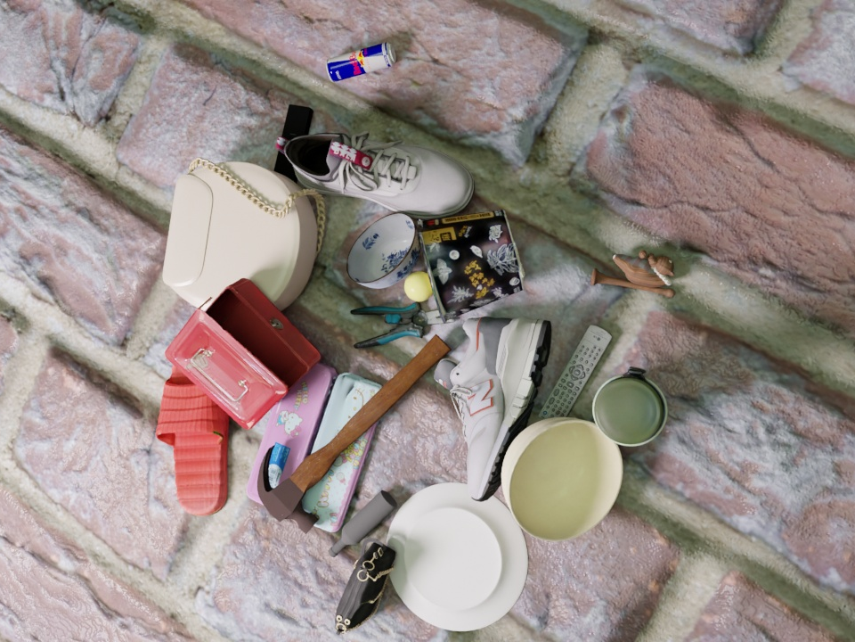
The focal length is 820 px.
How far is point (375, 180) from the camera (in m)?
1.018
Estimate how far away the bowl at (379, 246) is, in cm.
108.2
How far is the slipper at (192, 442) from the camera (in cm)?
115.8
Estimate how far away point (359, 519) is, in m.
1.073
